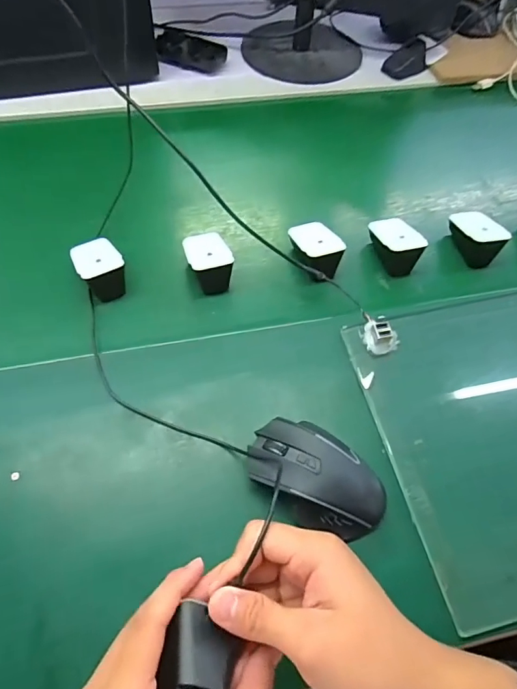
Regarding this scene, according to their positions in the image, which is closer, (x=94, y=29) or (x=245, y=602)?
(x=245, y=602)

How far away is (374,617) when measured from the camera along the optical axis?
0.807ft

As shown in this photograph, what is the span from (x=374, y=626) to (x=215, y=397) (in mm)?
237

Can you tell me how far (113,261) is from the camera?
0.464 meters

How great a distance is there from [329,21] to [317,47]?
0.278ft

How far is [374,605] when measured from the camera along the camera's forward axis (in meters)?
0.254

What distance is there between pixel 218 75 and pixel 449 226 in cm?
41.6

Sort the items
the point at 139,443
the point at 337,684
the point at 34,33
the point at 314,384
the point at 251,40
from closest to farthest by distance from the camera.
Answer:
the point at 337,684 → the point at 139,443 → the point at 314,384 → the point at 34,33 → the point at 251,40

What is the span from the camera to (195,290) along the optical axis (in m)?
0.509

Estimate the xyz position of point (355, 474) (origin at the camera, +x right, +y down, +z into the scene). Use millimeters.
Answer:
(78, 104, 369)

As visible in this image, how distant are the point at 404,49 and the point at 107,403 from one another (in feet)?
2.238

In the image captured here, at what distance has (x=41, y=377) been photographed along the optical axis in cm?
42.3

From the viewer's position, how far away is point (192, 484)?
1.292 feet

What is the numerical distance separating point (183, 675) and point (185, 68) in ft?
2.483

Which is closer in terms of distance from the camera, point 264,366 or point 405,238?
point 264,366

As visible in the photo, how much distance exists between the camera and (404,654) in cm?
24.5

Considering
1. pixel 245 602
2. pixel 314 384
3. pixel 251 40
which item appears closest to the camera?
pixel 245 602

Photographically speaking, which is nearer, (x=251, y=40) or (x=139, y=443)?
(x=139, y=443)

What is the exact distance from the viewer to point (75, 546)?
38.0 centimetres

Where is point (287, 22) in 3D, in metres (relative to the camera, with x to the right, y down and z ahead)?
(0.045, -0.497, 0.709)

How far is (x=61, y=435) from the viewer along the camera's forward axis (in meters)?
0.408

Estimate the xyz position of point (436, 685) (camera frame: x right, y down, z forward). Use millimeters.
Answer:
(95, 181, 244)

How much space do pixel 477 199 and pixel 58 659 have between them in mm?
660
